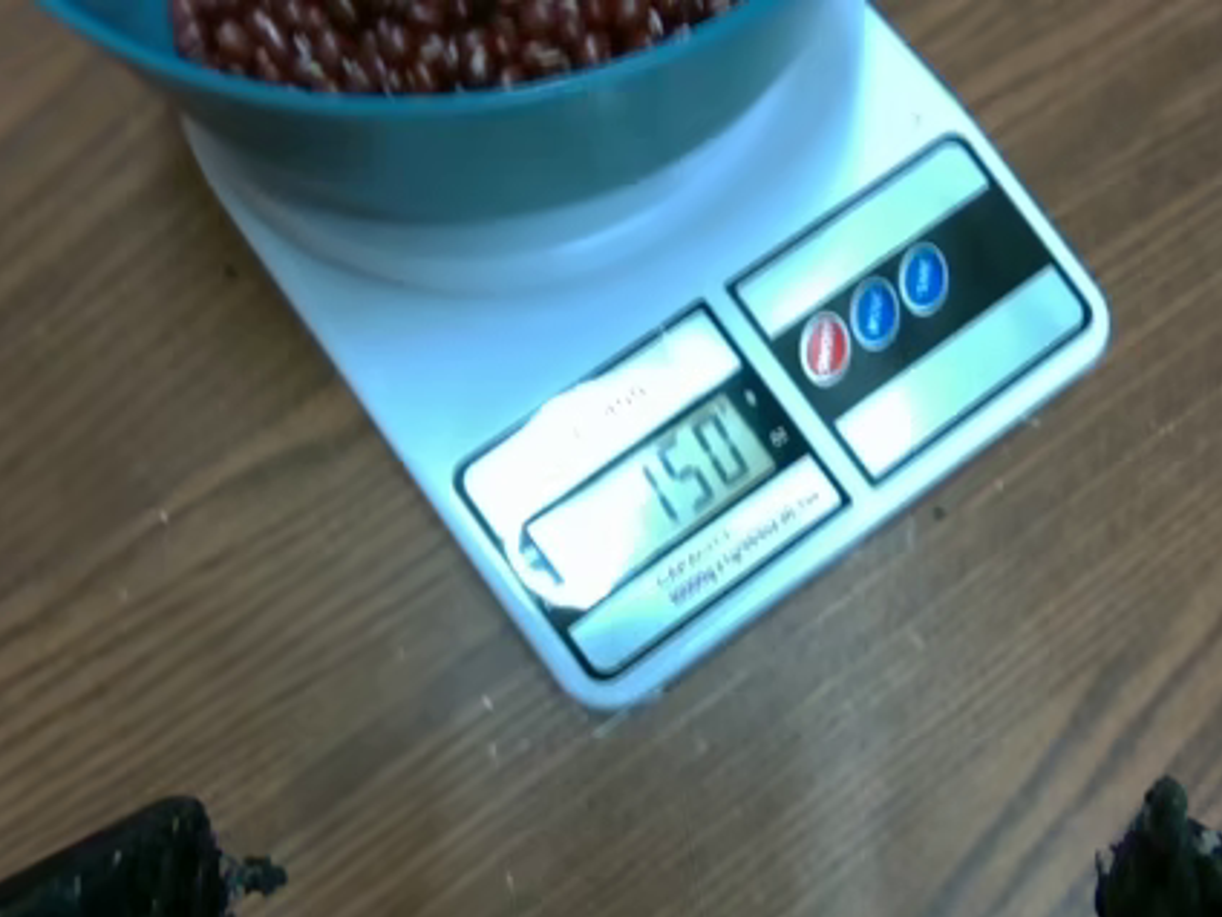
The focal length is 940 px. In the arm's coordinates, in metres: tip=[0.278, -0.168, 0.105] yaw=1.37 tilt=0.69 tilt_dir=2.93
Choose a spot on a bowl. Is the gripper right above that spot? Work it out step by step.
Bowl: at (479, 151)
Where the gripper would land: (672, 796)
Offset right in the picture ≈ -0.030 m
Offset up in the picture ≈ 0.097 m
Picture right, in the arm's axes = (cos(yaw), sin(yaw)) = (cos(1.37), sin(1.37)) = (0.199, 0.980)
Picture up, in the arm's axes = (-sin(yaw), cos(yaw)) = (-0.980, 0.199)
Move = offset right × picture right + offset up × picture up = -0.030 × (0.199, 0.980) + 0.097 × (-0.980, 0.199) = (-0.101, -0.010) m
New position = tip + move = (0.278, -0.168) + (-0.101, -0.010) = (0.177, -0.178) m
Distance to move = √((-0.101)² + (-0.010)²) = 0.101 m
Lined up (within 0.02 m)? 0.101 ≥ 0.02, so no
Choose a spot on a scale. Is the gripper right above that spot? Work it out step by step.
Scale: at (915, 390)
Where the gripper would land: (672, 796)
Offset right in the picture ≈ 0.053 m
Offset up in the picture ≈ 0.088 m
Picture right, in the arm's axes = (cos(yaw), sin(yaw)) = (cos(1.37), sin(1.37)) = (0.199, 0.980)
Picture up, in the arm's axes = (-sin(yaw), cos(yaw)) = (-0.980, 0.199)
Move = offset right × picture right + offset up × picture up = 0.053 × (0.199, 0.980) + 0.088 × (-0.980, 0.199) = (-0.076, 0.069) m
New position = tip + move = (0.278, -0.168) + (-0.076, 0.069) = (0.202, -0.099) m
Distance to move = √((-0.076)² + 0.069²) = 0.103 m
Lined up (within 0.02 m)? 0.103 ≥ 0.02, so no
